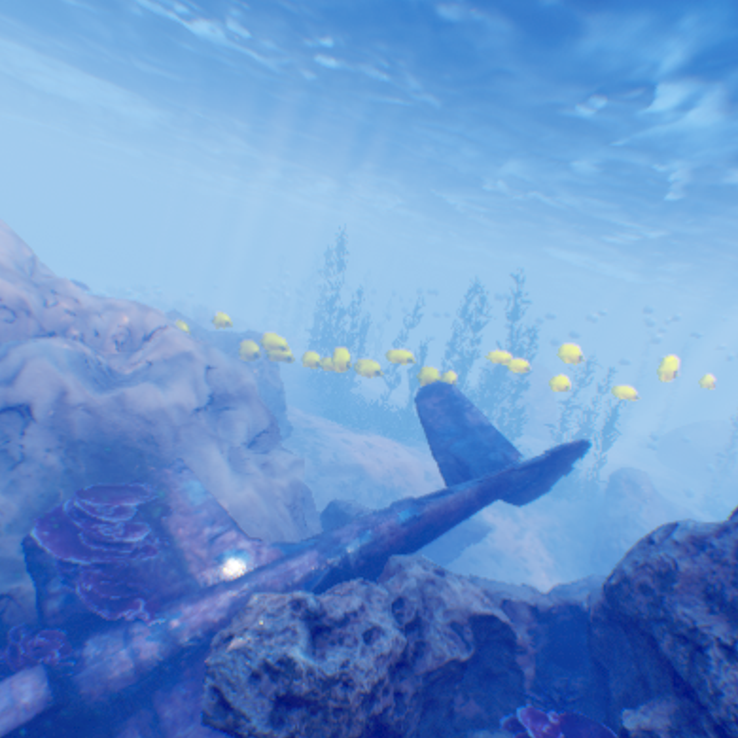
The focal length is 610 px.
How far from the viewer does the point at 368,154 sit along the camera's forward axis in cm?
3303

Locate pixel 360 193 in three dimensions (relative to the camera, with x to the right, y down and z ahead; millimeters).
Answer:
(-634, -12659, 46650)

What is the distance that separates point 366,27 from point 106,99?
83.2 ft

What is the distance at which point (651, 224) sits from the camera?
31.4 meters

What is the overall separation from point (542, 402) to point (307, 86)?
2235 centimetres

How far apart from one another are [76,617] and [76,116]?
47211mm

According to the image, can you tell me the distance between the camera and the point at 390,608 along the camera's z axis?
22.2 feet

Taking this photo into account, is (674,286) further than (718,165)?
Yes

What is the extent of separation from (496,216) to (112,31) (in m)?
24.7

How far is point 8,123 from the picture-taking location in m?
61.8

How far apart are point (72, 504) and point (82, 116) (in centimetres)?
4520

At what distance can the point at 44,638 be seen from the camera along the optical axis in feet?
24.0

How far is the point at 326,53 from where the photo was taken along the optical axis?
67.4 ft

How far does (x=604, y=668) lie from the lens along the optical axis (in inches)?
290

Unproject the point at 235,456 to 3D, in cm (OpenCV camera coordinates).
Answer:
(-251, 171, 1126)

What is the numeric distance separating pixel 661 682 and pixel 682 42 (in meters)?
13.6

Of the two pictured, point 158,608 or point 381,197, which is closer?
point 158,608

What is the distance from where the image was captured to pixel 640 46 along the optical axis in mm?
14751

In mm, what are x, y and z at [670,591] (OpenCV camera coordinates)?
(3156, 2350, 6113)

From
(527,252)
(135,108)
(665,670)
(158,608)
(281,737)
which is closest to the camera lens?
(281,737)

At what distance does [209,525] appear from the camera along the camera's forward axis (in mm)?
8681

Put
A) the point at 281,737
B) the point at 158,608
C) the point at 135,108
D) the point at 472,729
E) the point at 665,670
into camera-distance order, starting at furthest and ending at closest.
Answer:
1. the point at 135,108
2. the point at 158,608
3. the point at 472,729
4. the point at 665,670
5. the point at 281,737
